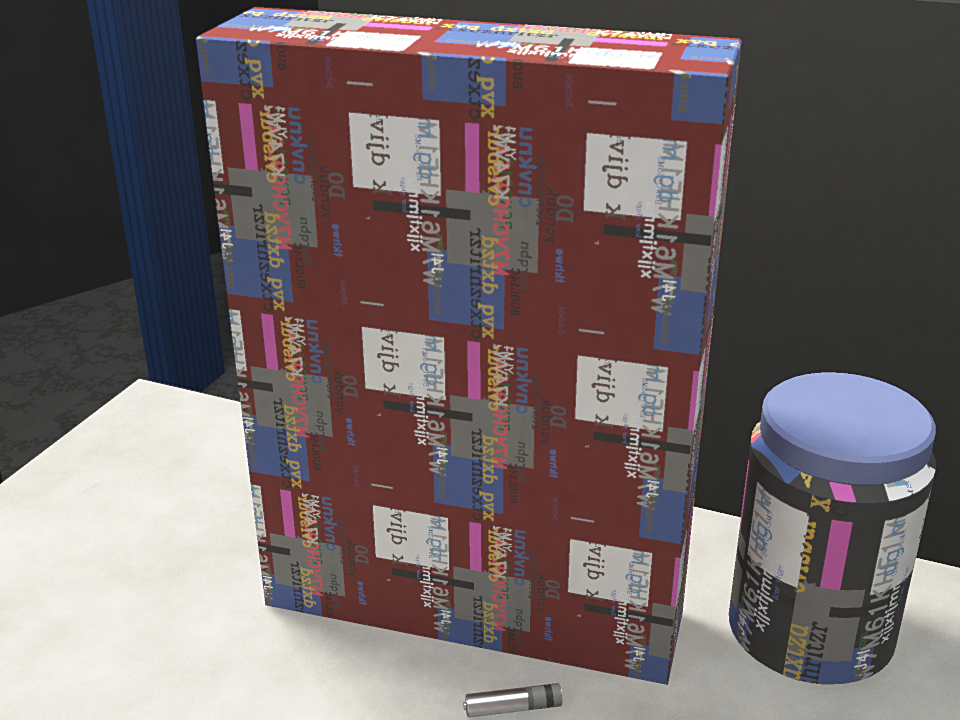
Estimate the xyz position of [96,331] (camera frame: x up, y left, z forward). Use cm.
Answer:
(6.0, 80.5, 248.4)

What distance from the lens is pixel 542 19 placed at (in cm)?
89.5

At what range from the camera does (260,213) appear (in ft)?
1.63

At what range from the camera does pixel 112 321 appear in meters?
2.52

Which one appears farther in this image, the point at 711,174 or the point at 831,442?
the point at 831,442

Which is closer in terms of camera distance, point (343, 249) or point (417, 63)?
point (417, 63)

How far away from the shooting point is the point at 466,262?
1.575 ft

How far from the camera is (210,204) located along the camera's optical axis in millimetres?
2768

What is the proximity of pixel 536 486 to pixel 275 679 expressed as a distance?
0.16 meters

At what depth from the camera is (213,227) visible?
2.80 metres

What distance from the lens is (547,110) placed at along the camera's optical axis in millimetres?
440

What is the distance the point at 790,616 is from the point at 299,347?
0.25 meters

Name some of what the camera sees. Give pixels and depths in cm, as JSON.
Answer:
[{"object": "box", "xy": [473, 319], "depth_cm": 49.2}]

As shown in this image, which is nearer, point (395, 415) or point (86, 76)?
point (395, 415)

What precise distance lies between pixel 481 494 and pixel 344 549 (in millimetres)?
83

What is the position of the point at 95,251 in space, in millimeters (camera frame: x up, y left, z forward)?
(241, 854, 2627)

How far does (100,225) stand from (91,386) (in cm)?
48.4

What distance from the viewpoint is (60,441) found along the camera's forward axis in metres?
0.74
